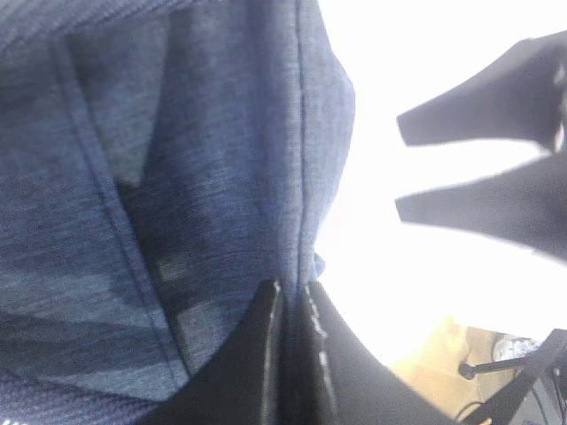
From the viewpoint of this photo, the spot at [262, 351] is 3.2 inches away.
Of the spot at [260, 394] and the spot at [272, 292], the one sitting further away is the spot at [272, 292].
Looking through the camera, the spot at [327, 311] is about 3.9 inches away.
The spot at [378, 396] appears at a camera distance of 2.7 inches.
